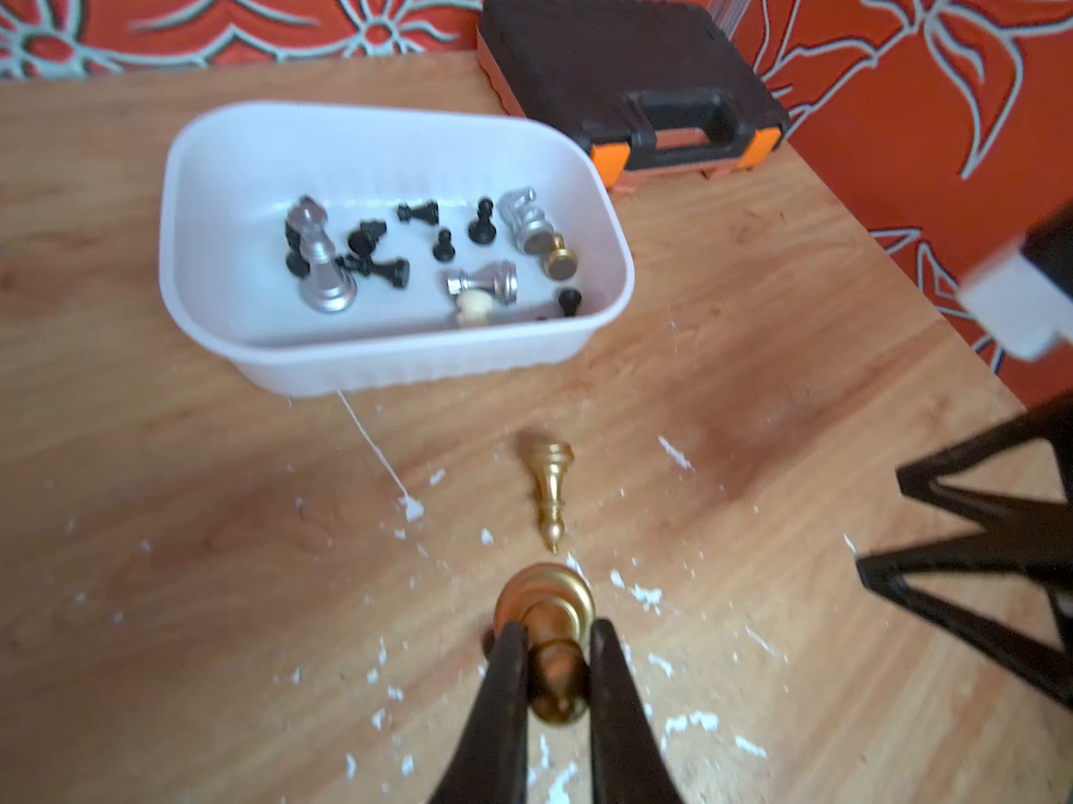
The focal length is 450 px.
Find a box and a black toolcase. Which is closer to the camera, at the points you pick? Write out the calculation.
Box: pixel (395, 362), depth ≈ 24.1 cm
Black toolcase: pixel (603, 63), depth ≈ 39.3 cm
Comparison: 24.1 < 39.3
Answer: box
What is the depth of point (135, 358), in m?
0.246
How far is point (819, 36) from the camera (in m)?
0.548
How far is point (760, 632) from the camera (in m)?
0.276
